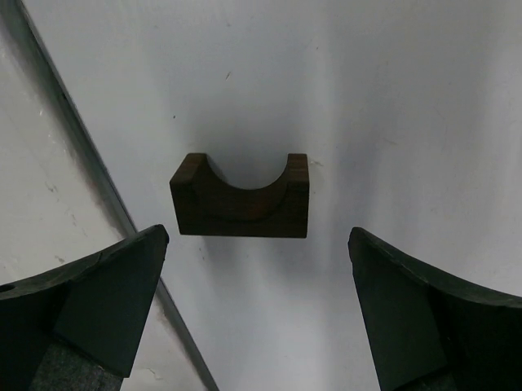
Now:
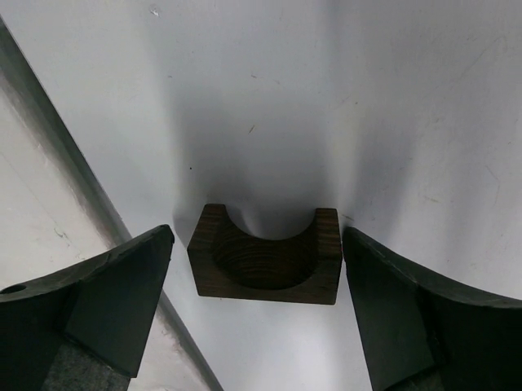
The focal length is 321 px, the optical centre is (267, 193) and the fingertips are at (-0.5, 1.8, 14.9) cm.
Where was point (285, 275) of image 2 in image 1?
[259, 210]
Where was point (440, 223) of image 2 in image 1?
[399, 165]
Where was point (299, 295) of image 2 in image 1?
[272, 227]
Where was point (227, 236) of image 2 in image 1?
[208, 180]
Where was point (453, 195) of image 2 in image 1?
[408, 136]
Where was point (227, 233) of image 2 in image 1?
[207, 177]
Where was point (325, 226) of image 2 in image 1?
[295, 164]
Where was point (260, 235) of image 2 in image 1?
[238, 184]
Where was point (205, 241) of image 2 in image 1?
[186, 176]
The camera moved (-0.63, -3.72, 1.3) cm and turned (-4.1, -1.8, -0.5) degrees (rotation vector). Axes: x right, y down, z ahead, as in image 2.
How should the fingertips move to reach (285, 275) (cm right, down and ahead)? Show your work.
In image 1: (259, 210)
Lens distortion: small
With the camera's turn undone = (259, 210) rotated by (4.1, 1.8, 0.5) degrees = (269, 187)
Shift in y = 187 - 275 = -88 px
Pixels from centre = 187 - 193 = -6 px
Depth = (focal length · move down - pixels from centre · move ahead) / shift = (321 · (-3.72) - (-6) · 1.3) / (-88) = (-1194.12 - (-7.8)) / (-88) = -1186.32 / (-88) = 13.5 cm
Right of the camera = (x - centre x) · depth / focal length = (285 - 267) · 13.5 / 321 = 0.8 cm
Down from the camera = (y - centre y) · depth / focal length = (275 - 193) · 13.5 / 321 = 3.4 cm
Offset = (right, down, depth) - fingertips = (0.8, 3.4, 13.5) - (-0.5, 1.8, 14.9) = (1.3, 1.6, -1.4) cm
Between the fingers? yes
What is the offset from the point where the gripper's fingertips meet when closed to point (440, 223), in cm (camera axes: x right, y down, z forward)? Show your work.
In image 1: (399, 165)
Lens distortion: small
With the camera's turn undone = (399, 165) rotated by (4.1, 1.8, 0.5) degrees = (413, 142)
Shift in y = 142 - 223 = -81 px
Pixels from centre = 142 - 193 = -51 px
Depth = (focal length · move down - pixels from centre · move ahead) / shift = (321 · (-3.72) - (-51) · 1.3) / (-81) = (-1194.12 - (-66.3)) / (-81) = -1127.82 / (-81) = 13.9 cm
Right of the camera = (x - centre x) · depth / focal length = (440 - 267) · 13.9 / 321 = 7.5 cm
Down from the camera = (y - centre y) · depth / focal length = (223 - 193) · 13.9 / 321 = 1.3 cm
Offset = (right, down, depth) - fingertips = (7.5, 1.3, 13.9) - (-0.5, 1.8, 14.9) = (8.0, -0.5, -1.0) cm
Between the fingers? no
